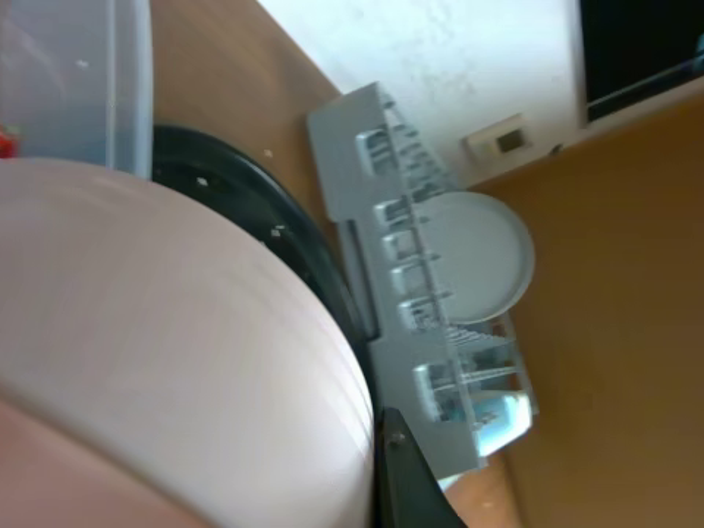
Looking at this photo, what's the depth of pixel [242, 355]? Around 68 mm
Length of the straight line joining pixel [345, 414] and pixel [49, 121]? Around 224 mm
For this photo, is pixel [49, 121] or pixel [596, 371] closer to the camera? Pixel [49, 121]
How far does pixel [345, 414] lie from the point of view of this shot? Around 74 mm
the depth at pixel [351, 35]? Around 694 mm
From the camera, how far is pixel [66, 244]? Around 66 mm
